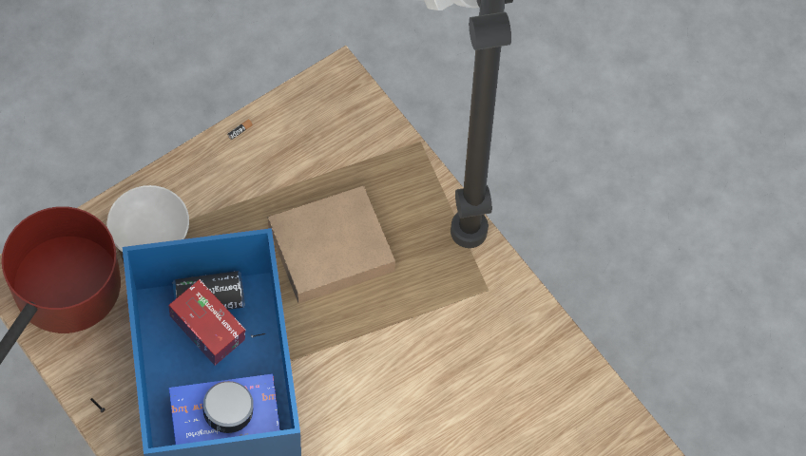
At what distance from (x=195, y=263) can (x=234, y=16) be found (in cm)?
119.5

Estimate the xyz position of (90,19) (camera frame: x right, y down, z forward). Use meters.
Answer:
(-0.726, -0.485, 4.406)

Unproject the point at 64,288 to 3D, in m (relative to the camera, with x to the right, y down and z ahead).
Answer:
(-0.612, 0.109, 3.423)

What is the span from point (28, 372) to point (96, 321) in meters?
0.691

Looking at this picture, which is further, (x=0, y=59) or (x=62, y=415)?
(x=0, y=59)

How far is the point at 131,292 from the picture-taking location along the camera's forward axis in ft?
10.638

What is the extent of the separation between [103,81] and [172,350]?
3.739 feet

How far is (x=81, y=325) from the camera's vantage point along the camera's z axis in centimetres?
337.1

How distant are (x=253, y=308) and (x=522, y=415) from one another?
52.0cm

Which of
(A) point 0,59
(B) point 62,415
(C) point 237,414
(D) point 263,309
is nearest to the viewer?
(C) point 237,414

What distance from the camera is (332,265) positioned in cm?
341.4

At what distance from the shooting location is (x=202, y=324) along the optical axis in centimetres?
324.9

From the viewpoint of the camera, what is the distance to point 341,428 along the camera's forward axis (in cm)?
333.0

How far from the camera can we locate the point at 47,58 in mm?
4356

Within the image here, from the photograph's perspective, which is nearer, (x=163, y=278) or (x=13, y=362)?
(x=163, y=278)

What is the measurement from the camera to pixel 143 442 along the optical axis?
3.126 metres

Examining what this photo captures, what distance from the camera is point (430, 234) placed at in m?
3.499

